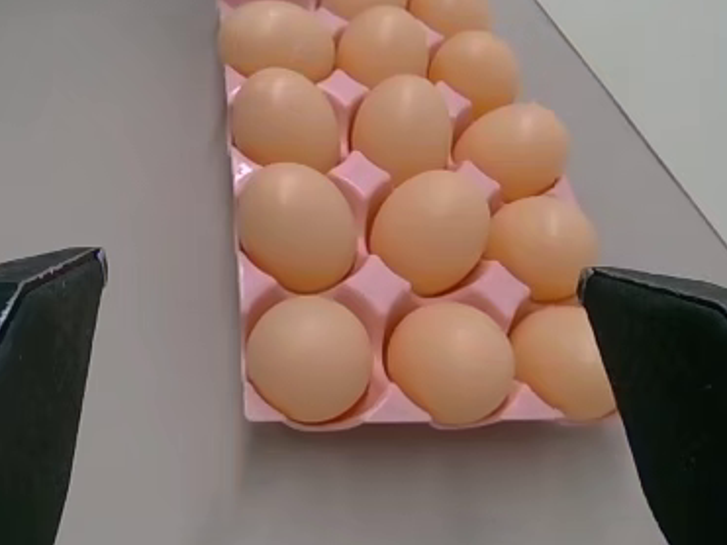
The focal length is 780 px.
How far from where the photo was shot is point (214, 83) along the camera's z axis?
348 mm

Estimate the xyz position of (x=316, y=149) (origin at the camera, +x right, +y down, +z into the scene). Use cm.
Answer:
(-1.8, -4.5, 28.3)

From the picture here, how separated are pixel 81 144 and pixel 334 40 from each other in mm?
120

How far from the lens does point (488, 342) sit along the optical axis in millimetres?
246

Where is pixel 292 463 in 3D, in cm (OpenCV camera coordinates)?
(-2.3, 6.1, 25.0)

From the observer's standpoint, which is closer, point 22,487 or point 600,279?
point 22,487

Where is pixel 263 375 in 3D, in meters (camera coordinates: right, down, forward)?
(-0.030, 0.030, 0.230)

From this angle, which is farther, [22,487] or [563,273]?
[563,273]

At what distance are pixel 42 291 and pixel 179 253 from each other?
0.215 m

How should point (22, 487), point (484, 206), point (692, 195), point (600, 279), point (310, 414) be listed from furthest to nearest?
point (692, 195) > point (484, 206) > point (310, 414) > point (600, 279) > point (22, 487)

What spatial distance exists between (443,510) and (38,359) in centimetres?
20.0

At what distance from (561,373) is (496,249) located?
0.053m

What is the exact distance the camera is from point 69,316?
85mm

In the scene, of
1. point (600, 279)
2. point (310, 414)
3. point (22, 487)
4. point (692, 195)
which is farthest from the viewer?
point (692, 195)

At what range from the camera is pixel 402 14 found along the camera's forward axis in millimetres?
337

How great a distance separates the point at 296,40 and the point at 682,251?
19.6 cm

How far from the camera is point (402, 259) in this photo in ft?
0.886

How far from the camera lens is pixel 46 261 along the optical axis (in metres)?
0.087

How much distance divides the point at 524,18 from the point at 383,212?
218 mm

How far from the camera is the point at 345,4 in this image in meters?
0.349

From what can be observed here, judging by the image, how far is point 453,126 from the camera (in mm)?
326

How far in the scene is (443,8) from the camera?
0.363 metres

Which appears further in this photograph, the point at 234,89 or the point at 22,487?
the point at 234,89
